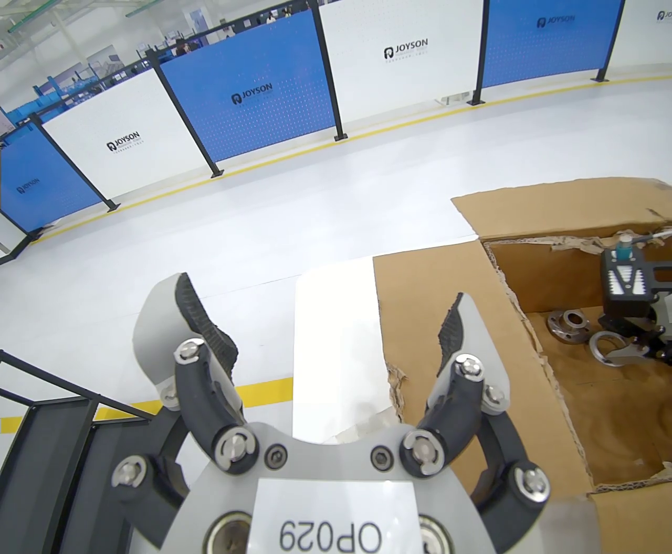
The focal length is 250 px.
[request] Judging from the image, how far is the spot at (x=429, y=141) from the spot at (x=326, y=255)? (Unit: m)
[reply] 1.584 meters
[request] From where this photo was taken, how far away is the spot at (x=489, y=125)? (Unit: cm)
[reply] 218.0 centimeters
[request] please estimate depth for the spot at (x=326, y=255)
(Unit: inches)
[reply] 60.2 inches
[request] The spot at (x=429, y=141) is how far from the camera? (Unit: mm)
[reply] 2202 millimeters
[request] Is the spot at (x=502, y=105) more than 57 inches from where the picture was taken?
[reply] Yes
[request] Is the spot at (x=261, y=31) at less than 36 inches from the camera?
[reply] No
